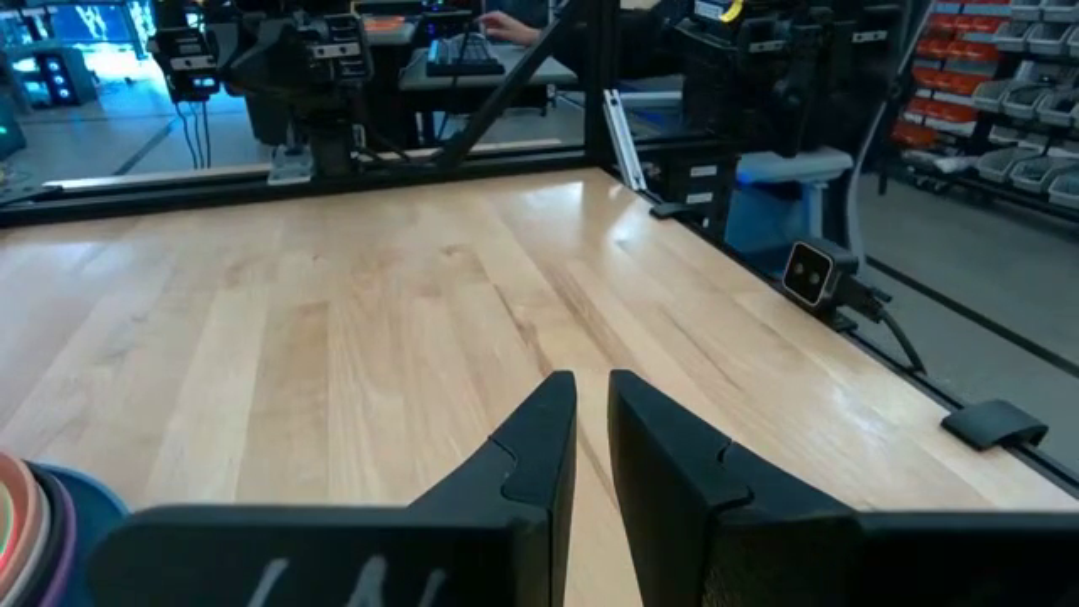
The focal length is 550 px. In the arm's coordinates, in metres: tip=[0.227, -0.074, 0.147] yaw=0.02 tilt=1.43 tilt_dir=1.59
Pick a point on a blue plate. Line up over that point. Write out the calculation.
Blue plate: at (98, 506)
Going straight down, the gripper lands: below the picture
Gap right in the picture ≈ -0.219 m
Gap up in the picture ≈ 0.092 m
Picture right, in the arm's axes = (cos(yaw), sin(yaw)) = (cos(0.02), sin(0.02)) = (1.000, 0.020)
Picture up, in the arm's axes = (-sin(yaw), cos(yaw)) = (-0.020, 1.000)
Move = gap right * picture right + gap up * picture up = -0.219 * (1.000, 0.020) + 0.092 * (-0.020, 1.000) = (-0.221, 0.088) m
New position = tip + move = (0.227, -0.074) + (-0.221, 0.088) = (0.006, 0.014) m
Length of the move = sqrt((-0.221)^2 + 0.088^2) = 0.238 m
Lined up before the move (within 0.02 m)? 0.238 >= 0.02, so no
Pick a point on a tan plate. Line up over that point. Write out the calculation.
Tan plate: at (27, 520)
Going straight down, the gripper lands: below the picture
Gap right in the picture ≈ -0.223 m
Gap up in the picture ≈ 0.067 m
Picture right, in the arm's axes = (cos(yaw), sin(yaw)) = (cos(0.02), sin(0.02)) = (1.000, 0.020)
Picture up, in the arm's axes = (-sin(yaw), cos(yaw)) = (-0.020, 1.000)
Move = gap right * picture right + gap up * picture up = -0.223 * (1.000, 0.020) + 0.067 * (-0.020, 1.000) = (-0.224, 0.063) m
New position = tip + move = (0.227, -0.074) + (-0.224, 0.063) = (0.003, -0.011) m
Length of the move = sqrt((-0.224)^2 + 0.063^2) = 0.233 m
Lined up before the move (within 0.02 m)? 0.233 >= 0.02, so no
